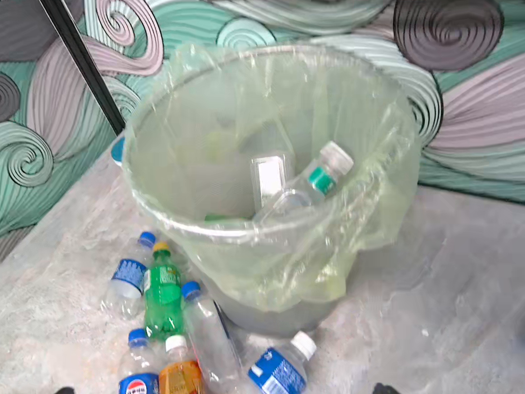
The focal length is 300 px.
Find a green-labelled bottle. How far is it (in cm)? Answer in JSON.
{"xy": [163, 314], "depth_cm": 45.8}
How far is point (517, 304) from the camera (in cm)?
40.3
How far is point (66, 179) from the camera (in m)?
0.820
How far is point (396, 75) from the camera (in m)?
0.470
